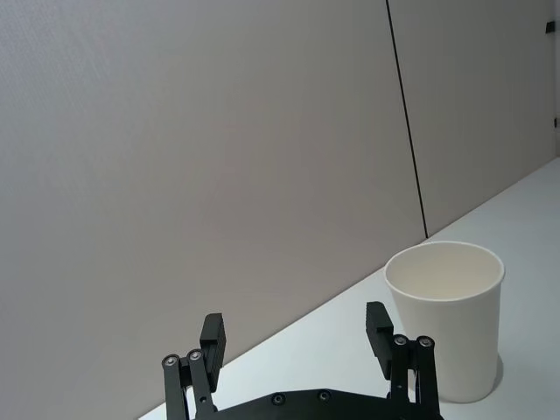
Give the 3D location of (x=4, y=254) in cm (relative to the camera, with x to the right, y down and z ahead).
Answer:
(-23.6, 4.2, 29.1)

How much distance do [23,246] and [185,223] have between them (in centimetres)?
14.2

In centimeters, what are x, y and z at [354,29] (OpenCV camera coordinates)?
(9.4, -22.4, 43.7)

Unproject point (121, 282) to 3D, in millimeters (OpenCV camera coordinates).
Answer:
(-159, 77, 341)

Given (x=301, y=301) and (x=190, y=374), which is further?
(x=301, y=301)

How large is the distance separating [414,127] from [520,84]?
0.925 ft

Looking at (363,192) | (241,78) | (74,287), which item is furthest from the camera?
(363,192)

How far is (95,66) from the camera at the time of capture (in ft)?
1.00

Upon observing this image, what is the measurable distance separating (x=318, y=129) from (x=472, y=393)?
1.022ft

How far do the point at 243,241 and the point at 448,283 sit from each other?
217 mm

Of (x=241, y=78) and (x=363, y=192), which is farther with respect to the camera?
(x=363, y=192)

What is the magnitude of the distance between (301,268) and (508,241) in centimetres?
30.1

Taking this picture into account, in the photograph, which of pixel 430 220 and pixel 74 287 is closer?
pixel 74 287

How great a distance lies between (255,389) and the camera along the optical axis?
0.36 metres

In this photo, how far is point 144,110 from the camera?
1.085ft

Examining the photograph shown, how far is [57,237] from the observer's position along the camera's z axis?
0.31 meters

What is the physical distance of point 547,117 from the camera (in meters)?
0.68

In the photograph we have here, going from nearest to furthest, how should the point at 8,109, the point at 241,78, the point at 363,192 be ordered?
the point at 8,109 → the point at 241,78 → the point at 363,192

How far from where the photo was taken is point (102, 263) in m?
0.33

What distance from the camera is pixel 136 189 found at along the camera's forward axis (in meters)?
0.34

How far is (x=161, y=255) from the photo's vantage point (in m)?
0.36

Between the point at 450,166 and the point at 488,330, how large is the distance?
0.37m

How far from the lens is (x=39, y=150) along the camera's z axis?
29.4 centimetres
